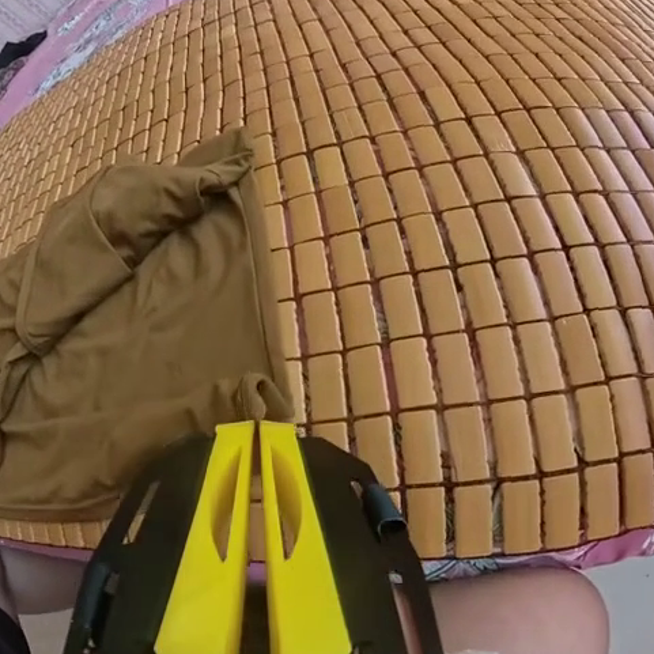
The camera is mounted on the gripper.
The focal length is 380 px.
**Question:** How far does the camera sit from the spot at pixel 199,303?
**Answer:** 26 cm

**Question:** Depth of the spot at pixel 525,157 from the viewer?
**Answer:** 24 cm

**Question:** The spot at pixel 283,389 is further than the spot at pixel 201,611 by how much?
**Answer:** 17 cm

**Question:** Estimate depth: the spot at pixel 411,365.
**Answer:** 21 cm

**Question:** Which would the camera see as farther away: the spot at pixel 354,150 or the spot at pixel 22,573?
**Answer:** the spot at pixel 22,573

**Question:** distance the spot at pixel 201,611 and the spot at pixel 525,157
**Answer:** 30 cm

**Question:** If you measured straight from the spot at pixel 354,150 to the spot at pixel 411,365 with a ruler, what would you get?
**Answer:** 17 cm

